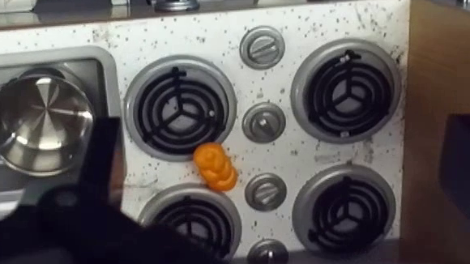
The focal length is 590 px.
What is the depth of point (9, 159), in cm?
72.1
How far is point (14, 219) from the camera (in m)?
0.114
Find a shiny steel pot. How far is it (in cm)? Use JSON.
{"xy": [39, 120], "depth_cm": 71.3}
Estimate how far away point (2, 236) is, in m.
0.109
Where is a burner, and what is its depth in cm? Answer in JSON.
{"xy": [179, 104], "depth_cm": 70.6}
